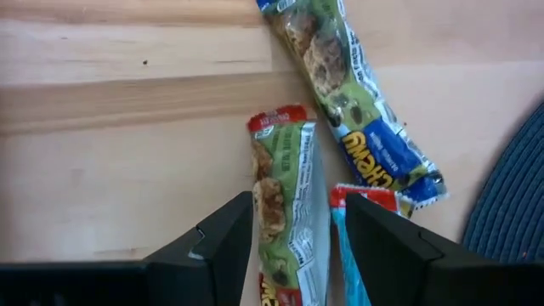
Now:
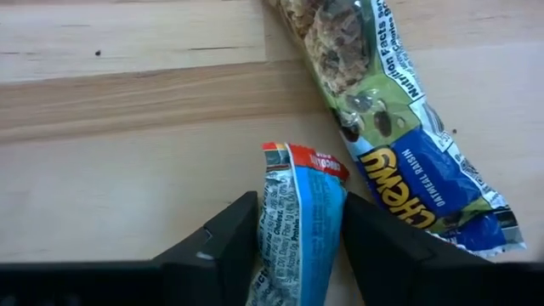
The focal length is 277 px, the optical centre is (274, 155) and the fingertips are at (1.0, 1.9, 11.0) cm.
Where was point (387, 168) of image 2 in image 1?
[359, 145]
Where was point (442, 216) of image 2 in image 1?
[397, 178]
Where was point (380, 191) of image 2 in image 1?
[355, 162]
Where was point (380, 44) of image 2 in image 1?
[353, 62]
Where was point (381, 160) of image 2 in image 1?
[355, 139]
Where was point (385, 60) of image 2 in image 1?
[356, 73]
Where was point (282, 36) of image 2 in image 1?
[284, 54]
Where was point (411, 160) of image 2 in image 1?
[375, 139]
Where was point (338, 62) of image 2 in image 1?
[326, 73]
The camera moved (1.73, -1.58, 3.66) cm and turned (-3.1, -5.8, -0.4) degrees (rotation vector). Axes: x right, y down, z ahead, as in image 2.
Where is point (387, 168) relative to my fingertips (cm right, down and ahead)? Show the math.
In image 1: (359, 145)
Lens distortion: small
With the camera's turn undone = (359, 145) rotated by (3.1, 5.8, 0.4) degrees = (391, 130)
Shift in y = 130 - 168 = -38 px
Pixels from centre = 130 - 155 = -25 px
Depth = (focal length * move down - pixels from centre * move ahead) / shift = (277 * (-1.58) - (-25) * 3.66) / (-38) = (-437.66 - (-91.5)) / (-38) = -346.16 / (-38) = 9.1 cm
Right of the camera = (x - centre x) * depth / focal length = (387 - 274) * 9.1 / 277 = 3.7 cm
Down from the camera = (y - centre y) * depth / focal length = (168 - 155) * 9.1 / 277 = 0.4 cm
From the fingertips = (right, down, depth) - fingertips = (3.7, 0.4, 9.1) - (1.0, 1.9, 11.0) = (2.7, -1.5, -1.9) cm
Between the fingers? no
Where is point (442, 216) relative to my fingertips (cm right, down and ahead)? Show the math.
In image 1: (397, 178)
Lens distortion: small
With the camera's turn undone = (397, 178) rotated by (3.1, 5.8, 0.4) degrees = (432, 165)
Shift in y = 165 - 216 = -51 px
Pixels from centre = 165 - 155 = 10 px
Depth = (focal length * move down - pixels from centre * move ahead) / shift = (277 * (-1.58) - 10 * 3.66) / (-51) = (-437.66 - 36.6) / (-51) = -474.26 / (-51) = 9.3 cm
Right of the camera = (x - centre x) * depth / focal length = (442 - 274) * 9.3 / 277 = 5.6 cm
Down from the camera = (y - centre y) * depth / focal length = (216 - 155) * 9.3 / 277 = 2.0 cm
From the fingertips = (right, down, depth) - fingertips = (5.6, 2.0, 9.3) - (1.0, 1.9, 11.0) = (4.6, 0.1, -1.7) cm
Between the fingers? maybe
